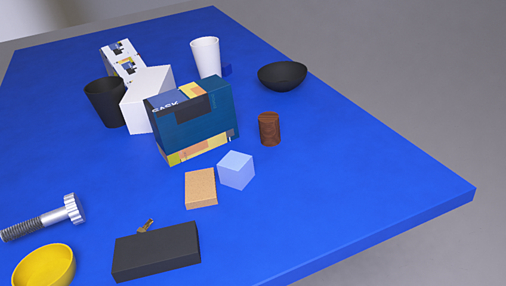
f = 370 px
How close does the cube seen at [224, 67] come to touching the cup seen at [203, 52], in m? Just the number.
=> 0.025
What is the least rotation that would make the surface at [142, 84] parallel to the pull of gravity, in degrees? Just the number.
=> 90
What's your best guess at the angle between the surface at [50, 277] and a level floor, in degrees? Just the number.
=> 0
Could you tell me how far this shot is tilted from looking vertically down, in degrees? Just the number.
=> 55
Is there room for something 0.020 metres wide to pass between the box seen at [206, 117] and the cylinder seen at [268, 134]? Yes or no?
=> Yes.
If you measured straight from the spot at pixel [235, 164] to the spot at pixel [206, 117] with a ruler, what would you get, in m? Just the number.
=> 0.120
